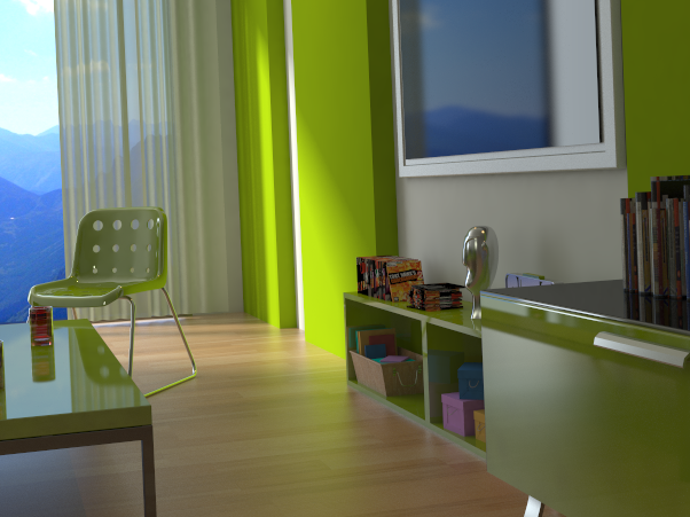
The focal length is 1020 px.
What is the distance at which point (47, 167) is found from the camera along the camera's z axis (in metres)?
12.1

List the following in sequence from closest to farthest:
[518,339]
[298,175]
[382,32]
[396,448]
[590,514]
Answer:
[590,514]
[518,339]
[396,448]
[382,32]
[298,175]

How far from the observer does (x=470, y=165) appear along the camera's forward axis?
11.8ft

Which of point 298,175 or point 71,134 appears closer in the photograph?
point 298,175

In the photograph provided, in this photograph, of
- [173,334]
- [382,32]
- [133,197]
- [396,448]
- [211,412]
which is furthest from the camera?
[133,197]

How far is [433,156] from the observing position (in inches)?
153

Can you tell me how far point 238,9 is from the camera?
6354 millimetres

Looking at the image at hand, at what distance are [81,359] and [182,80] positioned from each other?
3.70m

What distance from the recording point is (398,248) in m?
4.36

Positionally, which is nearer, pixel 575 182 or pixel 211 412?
pixel 575 182

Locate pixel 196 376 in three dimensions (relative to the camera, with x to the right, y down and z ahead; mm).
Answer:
(-656, 520, 4493)

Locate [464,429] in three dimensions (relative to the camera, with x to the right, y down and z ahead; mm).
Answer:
(372, 532, 3248)

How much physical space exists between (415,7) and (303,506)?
209 centimetres

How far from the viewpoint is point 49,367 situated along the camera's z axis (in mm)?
2838

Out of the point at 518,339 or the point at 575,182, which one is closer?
the point at 518,339

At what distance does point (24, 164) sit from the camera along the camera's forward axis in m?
12.1

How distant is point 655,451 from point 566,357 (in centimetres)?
28

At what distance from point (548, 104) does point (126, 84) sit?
3793 mm

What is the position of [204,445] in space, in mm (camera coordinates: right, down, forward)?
(-456, 604, 3310)

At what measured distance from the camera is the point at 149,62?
6.27 metres

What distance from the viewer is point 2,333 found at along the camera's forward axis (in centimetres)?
356

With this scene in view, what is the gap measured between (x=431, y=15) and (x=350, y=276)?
135 cm

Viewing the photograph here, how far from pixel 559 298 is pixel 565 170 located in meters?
1.00
